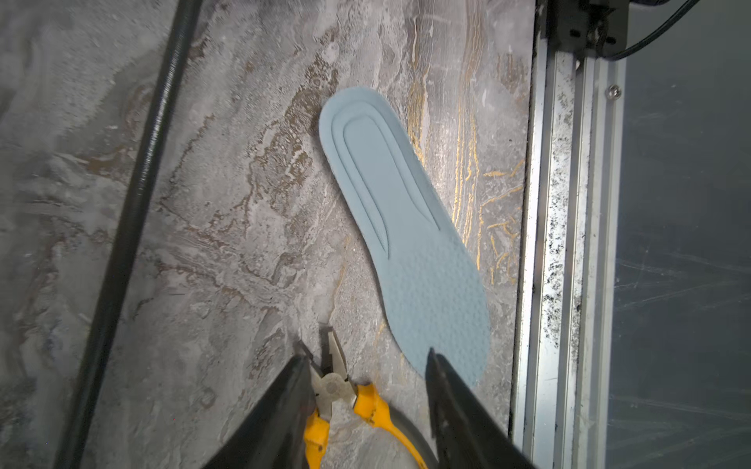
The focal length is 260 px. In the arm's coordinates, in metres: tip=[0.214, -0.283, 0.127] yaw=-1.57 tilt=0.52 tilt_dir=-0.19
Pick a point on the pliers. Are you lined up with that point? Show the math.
Pliers: at (332, 385)
Going straight down, the gripper lands at: (354, 294)
Offset right in the picture ≈ -0.016 m
Offset up in the picture ≈ -0.058 m
Picture right, in the arm's axes = (cos(yaw), sin(yaw)) = (cos(-1.57), sin(-1.57)) = (0.001, -1.000)
Picture up, in the arm's axes = (-sin(yaw), cos(yaw)) = (1.000, 0.001)
Move = offset right × picture right + offset up × picture up = -0.016 × (0.001, -1.000) + (-0.058) × (1.000, 0.001) = (-0.058, 0.016) m
Target = tip + move = (0.214, -0.283) + (-0.058, 0.016) = (0.156, -0.267) m
Distance to move = √((-0.058)² + 0.016²) = 0.060 m
Lined up (within 0.02 m)? 0.060 ≥ 0.02, so no
